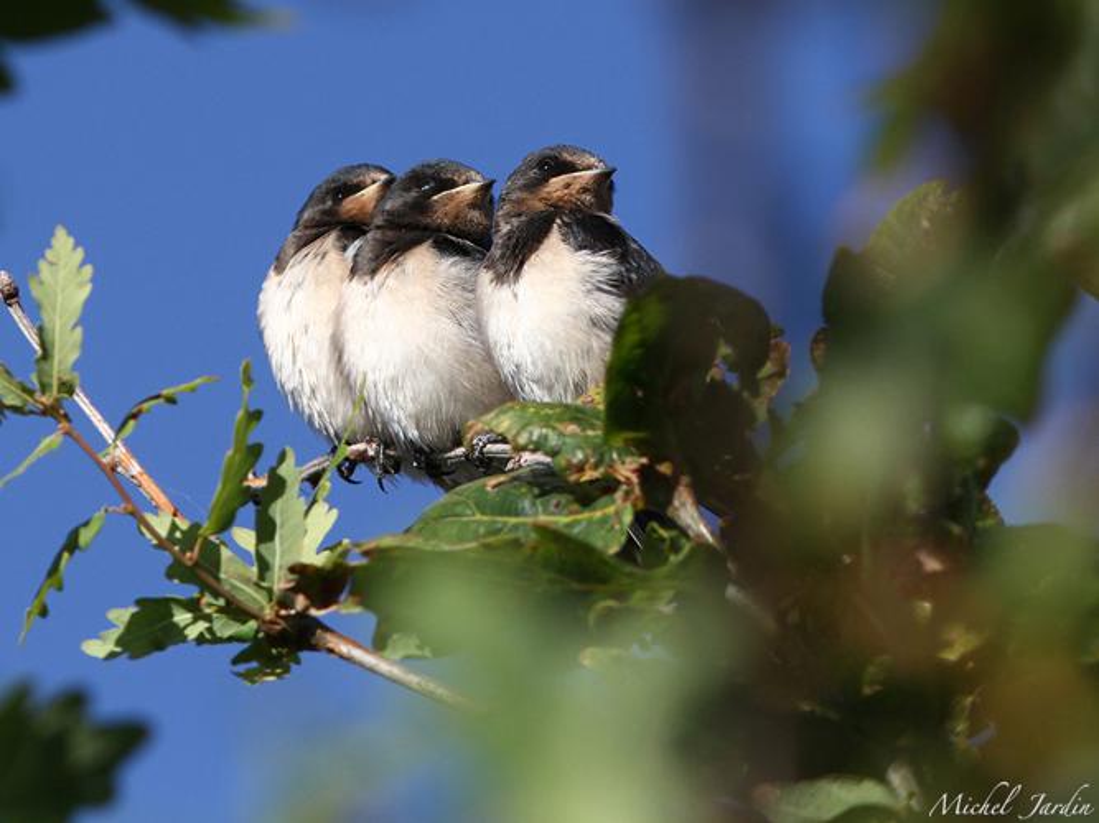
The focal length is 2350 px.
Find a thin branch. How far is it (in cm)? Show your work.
Location: (150, 527)
Edges: (56, 417), (280, 627)
Size in pixels = √((280 - 56)² + (627 - 417)²) = 307 px
Actual size ≈ 8.9 cm
Depth = focal length · actual size / size in pixels = 2350 · 8.9 / 307 = 68.1 cm
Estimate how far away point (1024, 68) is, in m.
0.380
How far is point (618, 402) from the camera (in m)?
0.629
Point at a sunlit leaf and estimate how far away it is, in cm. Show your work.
Location: (165, 627)
Edges: (81, 644), (252, 623)
Size in pixels = √((252 - 81)² + (644 - 623)²) = 172 px
Actual size ≈ 5.3 cm
Depth = focal length · actual size / size in pixels = 2350 · 5.3 / 172 = 72.4 cm
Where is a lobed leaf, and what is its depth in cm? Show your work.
Location: (523, 512)
Edges: (364, 548), (631, 509)
Size in pixels = √((631 - 364)² + (548 - 509)²) = 270 px
Actual size ≈ 8.0 cm
Depth = focal length · actual size / size in pixels = 2350 · 8.0 / 270 = 69.6 cm
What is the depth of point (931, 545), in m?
0.539
